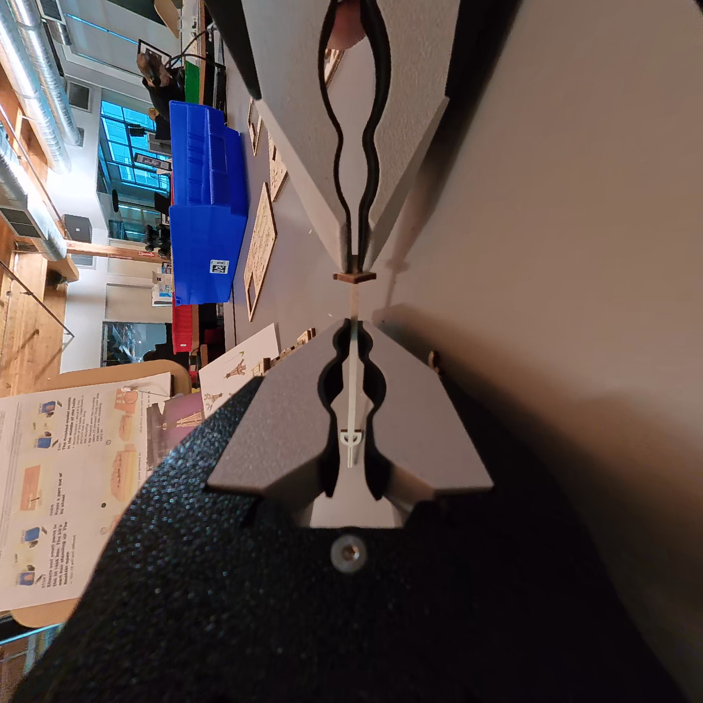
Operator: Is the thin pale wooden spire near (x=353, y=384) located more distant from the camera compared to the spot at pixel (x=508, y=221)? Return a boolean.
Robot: True
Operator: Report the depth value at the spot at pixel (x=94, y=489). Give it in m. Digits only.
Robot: 0.424
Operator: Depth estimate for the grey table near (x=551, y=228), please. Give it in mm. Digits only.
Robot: 79
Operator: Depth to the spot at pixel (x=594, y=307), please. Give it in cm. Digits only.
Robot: 7.1
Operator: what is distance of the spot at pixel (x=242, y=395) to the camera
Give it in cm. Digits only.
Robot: 8.9
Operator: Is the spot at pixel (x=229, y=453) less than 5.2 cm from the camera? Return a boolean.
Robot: False
